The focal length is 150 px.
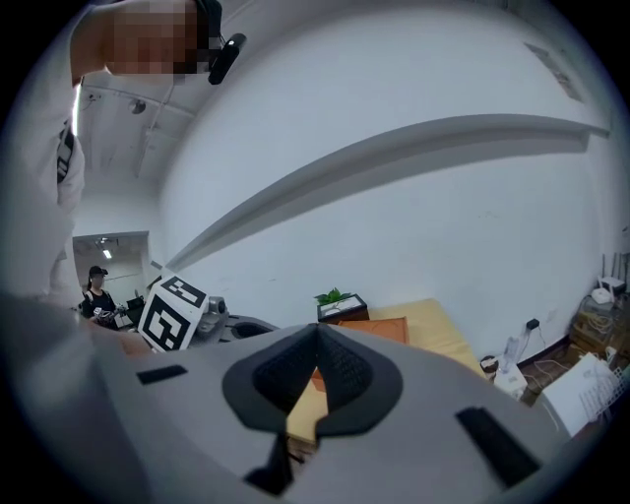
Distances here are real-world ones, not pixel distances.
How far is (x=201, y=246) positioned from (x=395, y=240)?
1.815 meters

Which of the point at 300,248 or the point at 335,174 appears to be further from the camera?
the point at 300,248

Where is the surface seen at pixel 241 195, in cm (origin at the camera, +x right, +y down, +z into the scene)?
(-45.4, -34.6, 80.8)

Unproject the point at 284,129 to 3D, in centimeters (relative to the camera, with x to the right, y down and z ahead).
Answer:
(-16.8, -64.9, 64.2)

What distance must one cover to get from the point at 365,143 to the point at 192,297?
74.1cm

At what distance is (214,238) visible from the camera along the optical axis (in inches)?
49.90

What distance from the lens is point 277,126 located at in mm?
659

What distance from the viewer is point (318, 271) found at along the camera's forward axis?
84.5cm

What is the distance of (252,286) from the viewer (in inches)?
43.35

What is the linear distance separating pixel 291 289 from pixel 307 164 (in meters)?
0.729

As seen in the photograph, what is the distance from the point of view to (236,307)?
1.239 m

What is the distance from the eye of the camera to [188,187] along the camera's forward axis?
114.6 centimetres

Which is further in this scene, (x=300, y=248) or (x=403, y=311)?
(x=300, y=248)

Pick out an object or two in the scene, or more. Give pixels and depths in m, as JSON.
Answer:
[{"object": "container", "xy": [379, 328], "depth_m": 0.450}]

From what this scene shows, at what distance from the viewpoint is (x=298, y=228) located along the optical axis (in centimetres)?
86.5

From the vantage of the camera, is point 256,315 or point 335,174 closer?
point 335,174

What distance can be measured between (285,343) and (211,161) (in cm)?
142.9

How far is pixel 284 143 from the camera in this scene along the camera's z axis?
0.650 meters
